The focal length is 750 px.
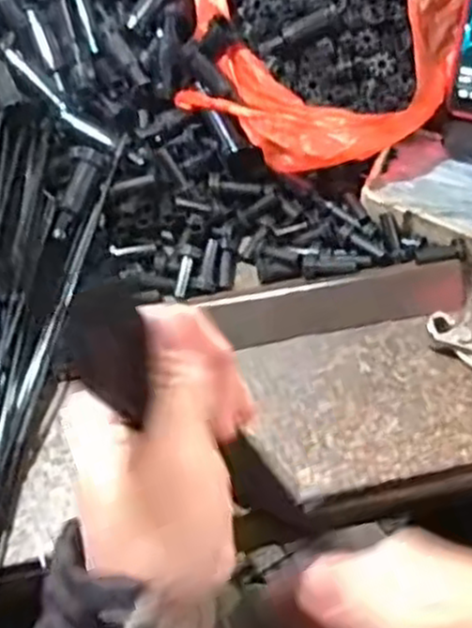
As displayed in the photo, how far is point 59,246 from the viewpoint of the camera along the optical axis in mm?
547

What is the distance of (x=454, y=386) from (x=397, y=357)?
0.04m

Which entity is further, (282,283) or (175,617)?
(282,283)

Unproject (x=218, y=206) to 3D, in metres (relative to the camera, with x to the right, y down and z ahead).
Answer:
(-0.011, -0.081, 0.572)

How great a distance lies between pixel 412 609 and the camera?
0.877 ft

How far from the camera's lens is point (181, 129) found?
0.58m

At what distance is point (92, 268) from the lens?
541 mm

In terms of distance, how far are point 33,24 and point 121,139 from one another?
0.382 feet

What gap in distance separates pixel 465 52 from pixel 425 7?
45mm

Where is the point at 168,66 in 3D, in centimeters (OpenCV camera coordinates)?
(-4.9, -19.2, 59.3)

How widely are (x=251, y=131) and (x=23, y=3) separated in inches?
8.26

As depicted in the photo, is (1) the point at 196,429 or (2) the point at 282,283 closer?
(1) the point at 196,429

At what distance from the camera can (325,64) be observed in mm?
578

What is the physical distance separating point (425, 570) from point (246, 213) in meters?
0.35

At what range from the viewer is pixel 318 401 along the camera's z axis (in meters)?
0.51

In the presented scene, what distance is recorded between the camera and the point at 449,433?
48.8 cm

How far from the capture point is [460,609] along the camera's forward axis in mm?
265

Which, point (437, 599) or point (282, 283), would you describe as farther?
point (282, 283)

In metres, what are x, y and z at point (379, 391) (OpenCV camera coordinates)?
(0.100, 0.053, 0.508)

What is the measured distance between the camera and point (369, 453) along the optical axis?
484 mm

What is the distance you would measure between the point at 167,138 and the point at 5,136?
11.3 cm
